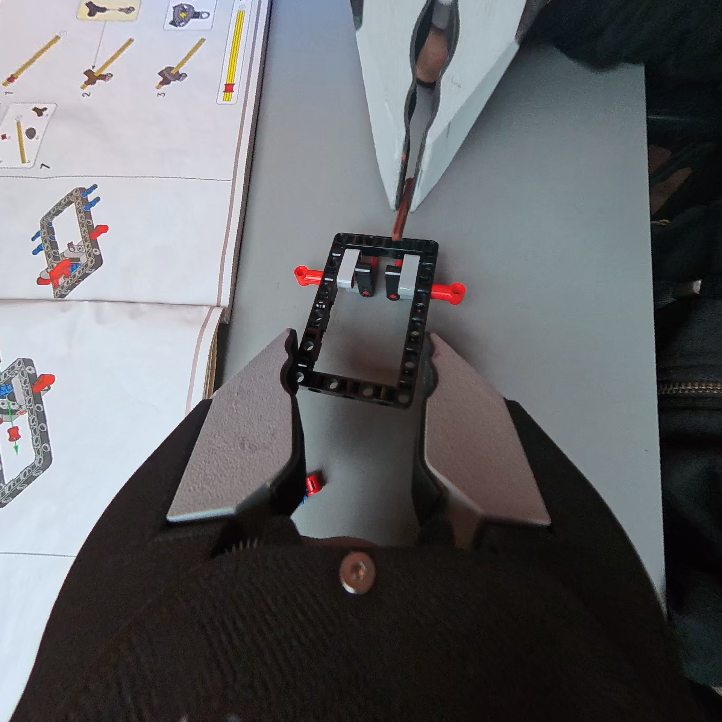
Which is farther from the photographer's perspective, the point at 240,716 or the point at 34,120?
the point at 34,120

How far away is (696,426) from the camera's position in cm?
15.4

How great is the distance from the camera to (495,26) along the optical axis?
10.9cm

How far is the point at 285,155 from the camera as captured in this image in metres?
0.20

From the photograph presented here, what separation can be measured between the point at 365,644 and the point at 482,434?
2.08 inches

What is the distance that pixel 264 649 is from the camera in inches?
1.65

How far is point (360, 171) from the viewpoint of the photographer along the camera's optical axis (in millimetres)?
198

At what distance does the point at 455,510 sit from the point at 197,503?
55 mm

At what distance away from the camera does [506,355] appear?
17.0 centimetres

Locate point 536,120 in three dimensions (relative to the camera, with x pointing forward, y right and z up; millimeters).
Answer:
(209, 121, 166)

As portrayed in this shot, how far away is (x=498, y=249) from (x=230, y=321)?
166mm

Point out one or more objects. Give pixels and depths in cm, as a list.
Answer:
- desk (527, 312): 17.6 cm

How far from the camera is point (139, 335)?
6.29 inches

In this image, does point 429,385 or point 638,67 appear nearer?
point 429,385

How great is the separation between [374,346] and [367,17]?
0.13m

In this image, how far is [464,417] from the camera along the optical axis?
85 millimetres

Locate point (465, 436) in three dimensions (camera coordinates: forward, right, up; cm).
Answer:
(7.9, 2.7, -2.0)

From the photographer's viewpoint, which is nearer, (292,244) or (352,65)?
(292,244)
